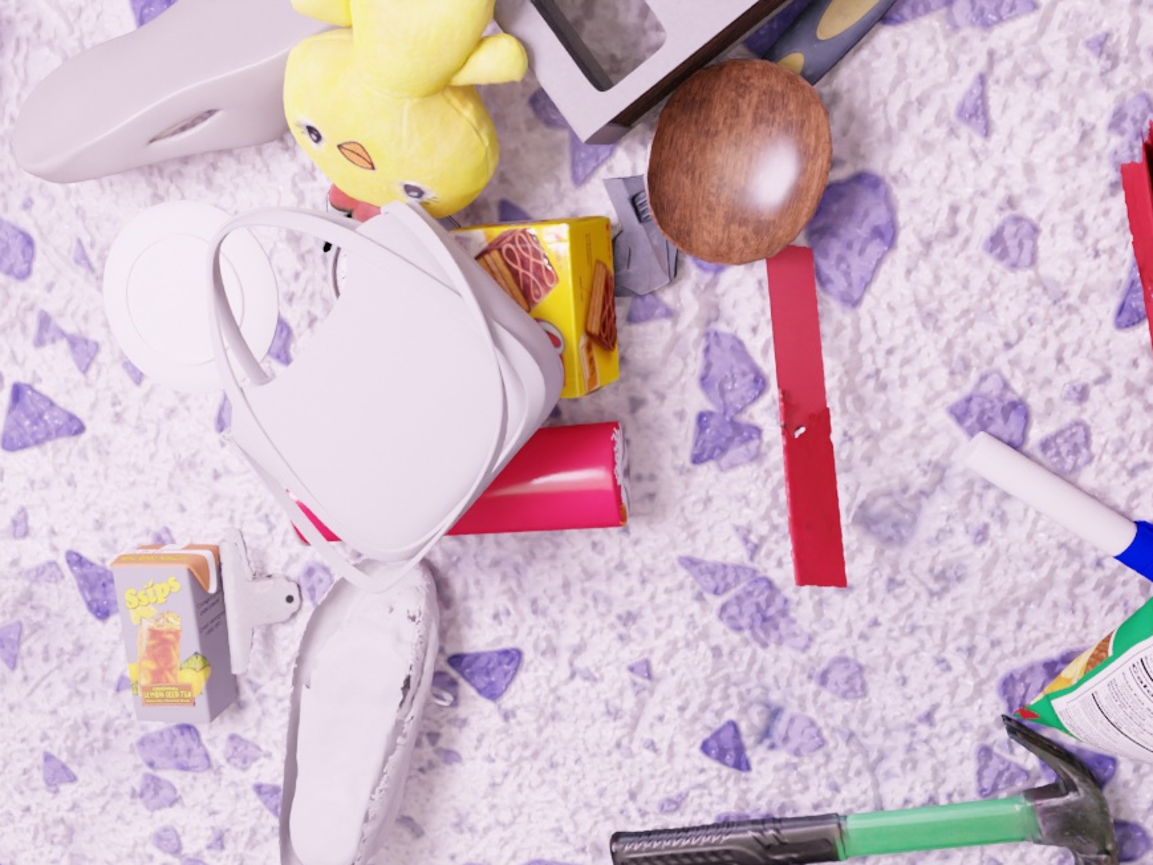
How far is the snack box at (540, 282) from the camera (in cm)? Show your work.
Edges: (564, 219), (564, 398)
Real span ≈ 11.1 cm
Apparent span = 398 - 219 = 179 px
Focal length ≈ 1220 px
Depth = focal length × real span / apparent span = 1220 × 11.1 / 179 = 75.7 cm
